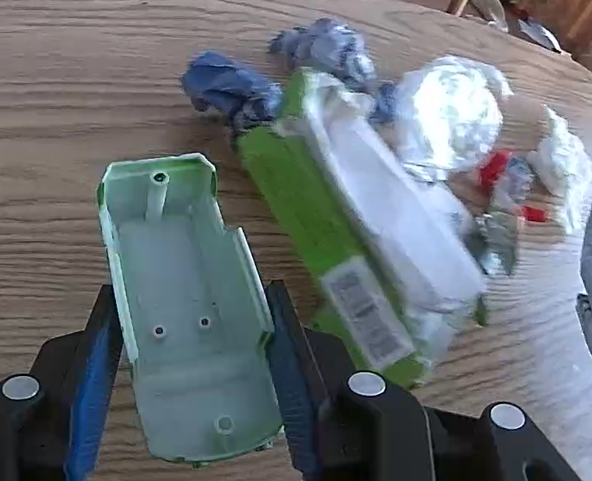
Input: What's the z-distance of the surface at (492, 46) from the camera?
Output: The surface at (492, 46) sits 43.0 centimeters from the camera.
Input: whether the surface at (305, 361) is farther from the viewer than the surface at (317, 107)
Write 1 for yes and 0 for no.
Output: 0
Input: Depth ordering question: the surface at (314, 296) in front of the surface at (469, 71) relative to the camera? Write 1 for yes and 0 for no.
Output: 1
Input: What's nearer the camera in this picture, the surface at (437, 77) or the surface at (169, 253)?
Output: Out of the surface at (437, 77) and the surface at (169, 253), closest to the camera is the surface at (169, 253).
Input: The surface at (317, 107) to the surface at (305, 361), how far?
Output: The actual distance between the surface at (317, 107) and the surface at (305, 361) is close to 11.1 centimeters.
